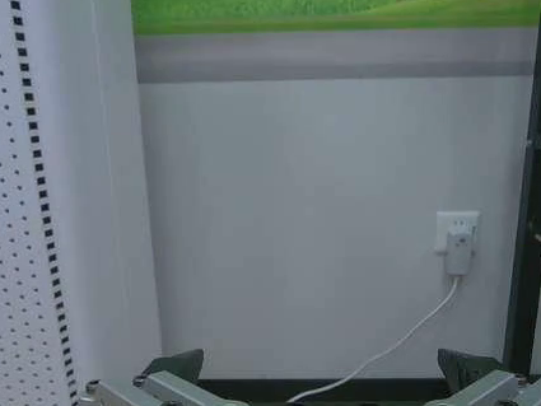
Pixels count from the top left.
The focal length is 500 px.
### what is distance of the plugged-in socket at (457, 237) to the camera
~95.8 centimetres.

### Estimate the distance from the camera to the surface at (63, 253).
~55.0 centimetres.

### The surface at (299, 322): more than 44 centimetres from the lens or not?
Yes.

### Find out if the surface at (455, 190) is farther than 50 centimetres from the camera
Yes.

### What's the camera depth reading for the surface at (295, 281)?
~102.7 centimetres.

